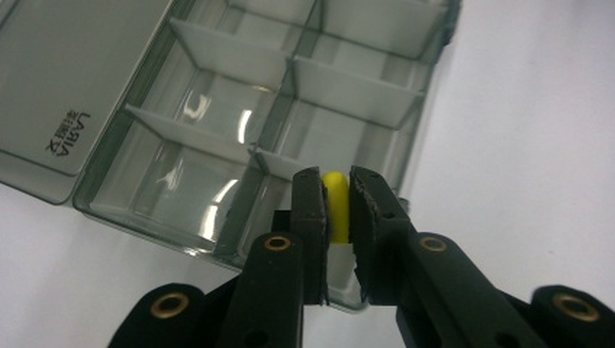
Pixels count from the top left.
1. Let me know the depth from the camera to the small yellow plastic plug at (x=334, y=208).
Approx. 93 mm
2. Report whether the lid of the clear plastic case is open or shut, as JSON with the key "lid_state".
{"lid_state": "open"}
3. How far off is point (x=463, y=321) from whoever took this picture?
Approx. 48 mm
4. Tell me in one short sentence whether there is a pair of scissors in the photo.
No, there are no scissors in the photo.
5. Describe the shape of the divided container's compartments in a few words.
Rectangular, with straight walls
